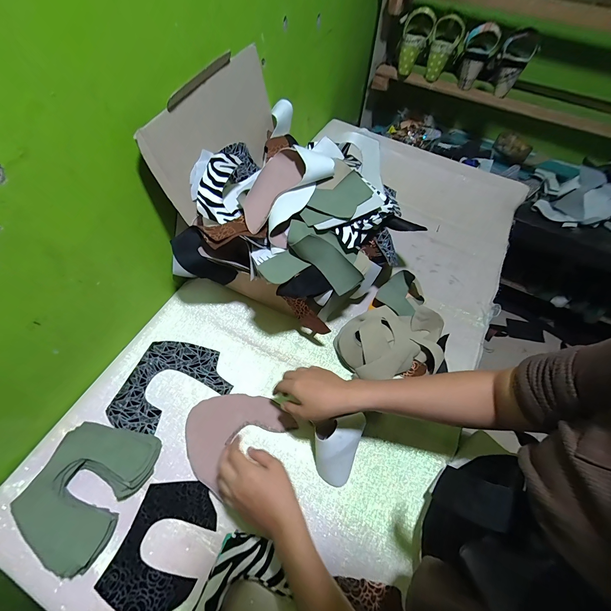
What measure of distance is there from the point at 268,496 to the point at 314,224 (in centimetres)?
38.9

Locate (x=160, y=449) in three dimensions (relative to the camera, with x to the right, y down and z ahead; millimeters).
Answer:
(-227, 224, 455)

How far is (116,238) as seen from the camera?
0.436 meters

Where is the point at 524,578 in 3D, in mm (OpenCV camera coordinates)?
(148, 184, 197)

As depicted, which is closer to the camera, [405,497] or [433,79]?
[405,497]

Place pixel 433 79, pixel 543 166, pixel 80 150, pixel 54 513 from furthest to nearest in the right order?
pixel 543 166, pixel 433 79, pixel 54 513, pixel 80 150

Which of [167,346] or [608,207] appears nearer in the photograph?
[167,346]

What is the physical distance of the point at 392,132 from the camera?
1018mm

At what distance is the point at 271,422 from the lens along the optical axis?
49.5cm

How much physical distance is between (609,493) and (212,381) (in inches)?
19.47

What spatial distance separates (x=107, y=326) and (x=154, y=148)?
0.295 m

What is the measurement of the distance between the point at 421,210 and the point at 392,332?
0.393 m

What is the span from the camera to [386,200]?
511 mm

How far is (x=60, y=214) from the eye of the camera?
1.155 ft

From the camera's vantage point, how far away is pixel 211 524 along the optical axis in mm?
424

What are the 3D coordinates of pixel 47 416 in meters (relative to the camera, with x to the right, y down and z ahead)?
(-0.407, 0.175, 0.460)

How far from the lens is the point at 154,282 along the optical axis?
547 mm

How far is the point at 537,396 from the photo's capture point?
290mm

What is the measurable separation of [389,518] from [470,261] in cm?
55.3

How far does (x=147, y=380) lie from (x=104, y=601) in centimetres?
28.5

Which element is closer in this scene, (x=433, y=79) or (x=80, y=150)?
(x=80, y=150)

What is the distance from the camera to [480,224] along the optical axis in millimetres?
730

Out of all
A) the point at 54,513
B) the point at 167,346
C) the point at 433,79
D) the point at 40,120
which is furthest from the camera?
the point at 433,79
